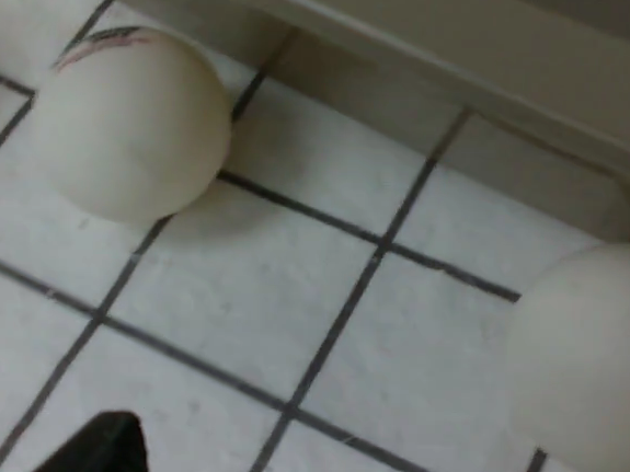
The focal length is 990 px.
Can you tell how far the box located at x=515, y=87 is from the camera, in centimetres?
Depth: 11.6 cm.
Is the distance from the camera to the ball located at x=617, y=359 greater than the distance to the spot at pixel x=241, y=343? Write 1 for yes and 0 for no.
0
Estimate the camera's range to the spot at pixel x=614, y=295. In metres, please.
The depth is 0.162 m.
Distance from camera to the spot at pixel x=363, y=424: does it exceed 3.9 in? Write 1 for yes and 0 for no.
1
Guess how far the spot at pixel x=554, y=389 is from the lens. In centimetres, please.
The camera is 16.7 cm from the spot at pixel x=554, y=389.
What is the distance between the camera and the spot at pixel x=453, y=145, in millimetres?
The spot at pixel x=453, y=145 sits about 198 mm away.
